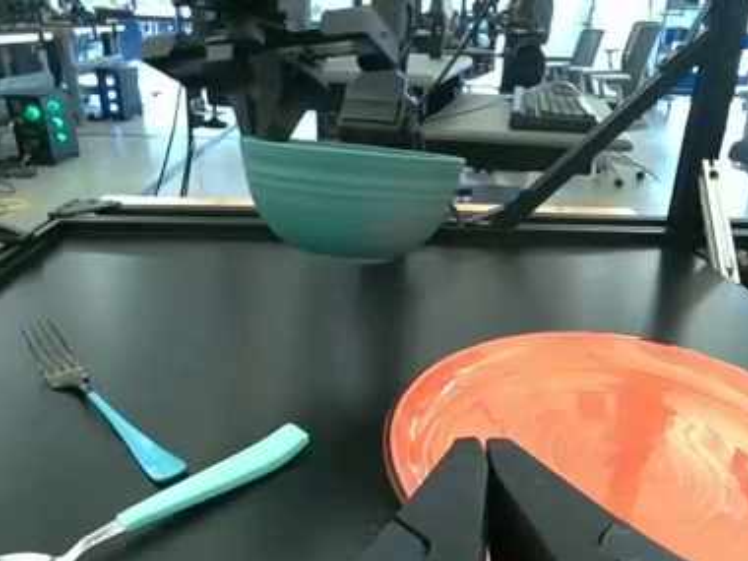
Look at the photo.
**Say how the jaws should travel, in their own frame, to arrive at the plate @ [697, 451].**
14.8 centimetres to the right, 12.5 centimetres down and 24.0 centimetres forward.

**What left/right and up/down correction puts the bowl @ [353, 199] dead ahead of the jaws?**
5.8 centimetres to the left and 1.4 centimetres up.

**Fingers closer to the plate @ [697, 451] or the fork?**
The plate.

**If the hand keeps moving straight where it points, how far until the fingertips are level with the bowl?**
30.2 centimetres.

